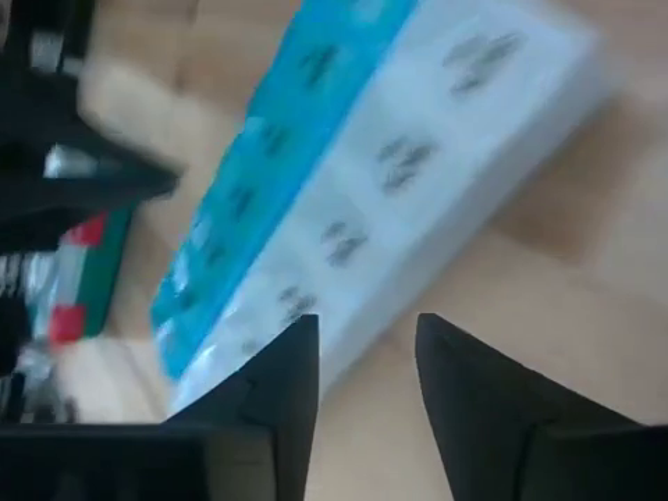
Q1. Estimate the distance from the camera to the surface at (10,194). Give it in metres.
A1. 0.149 m

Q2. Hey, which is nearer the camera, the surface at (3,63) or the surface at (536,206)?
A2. the surface at (536,206)

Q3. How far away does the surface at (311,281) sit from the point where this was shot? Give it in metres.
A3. 0.131 m

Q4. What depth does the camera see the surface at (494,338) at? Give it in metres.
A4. 0.128 m

